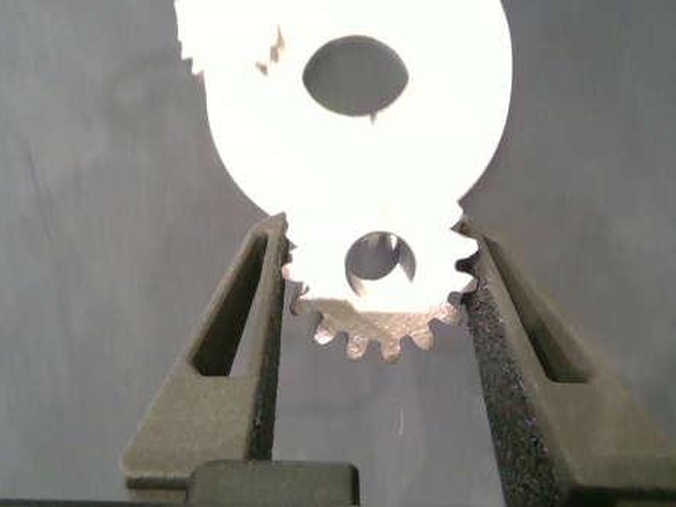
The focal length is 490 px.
the point at (447, 30) depth: 0.22 meters
distance from camera to the point at (423, 73): 0.22 meters
spatial distance the point at (447, 30) to the point at (545, 62): 0.05 meters
the point at (433, 86) camera depth: 0.22 meters
nearest pick (the point at (545, 62), the point at (305, 486)): The point at (305, 486)
the point at (52, 470) observed depth: 0.23 meters
measured depth of the point at (234, 50): 0.21 meters
